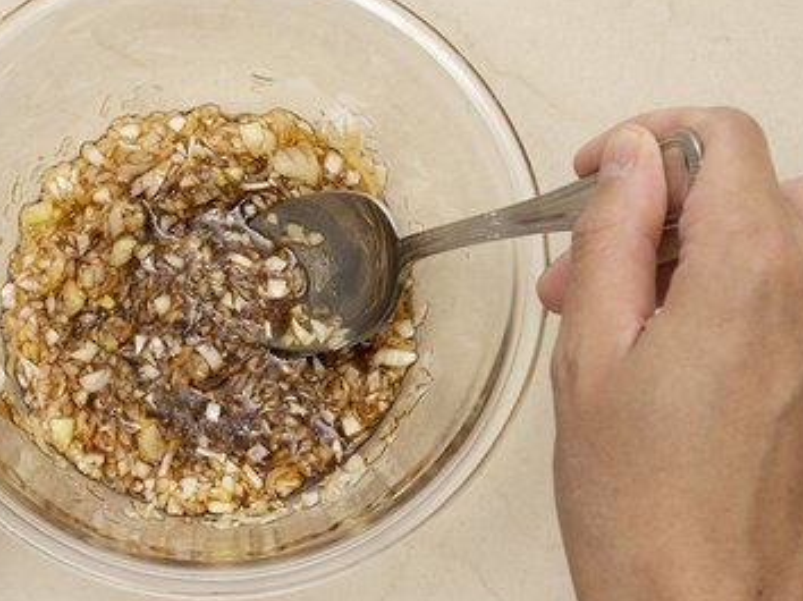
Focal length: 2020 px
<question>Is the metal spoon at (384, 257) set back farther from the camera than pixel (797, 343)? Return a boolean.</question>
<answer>True</answer>
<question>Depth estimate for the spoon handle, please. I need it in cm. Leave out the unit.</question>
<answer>50.7</answer>
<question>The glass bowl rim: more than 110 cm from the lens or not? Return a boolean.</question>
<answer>False</answer>
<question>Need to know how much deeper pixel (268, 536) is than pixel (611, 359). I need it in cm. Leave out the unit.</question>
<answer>8.5</answer>
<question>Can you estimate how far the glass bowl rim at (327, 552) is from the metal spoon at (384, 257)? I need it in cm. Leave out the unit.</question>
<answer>8.2</answer>
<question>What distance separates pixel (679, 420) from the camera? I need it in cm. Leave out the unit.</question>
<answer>47.2</answer>
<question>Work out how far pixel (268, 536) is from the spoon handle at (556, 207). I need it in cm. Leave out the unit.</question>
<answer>12.7</answer>
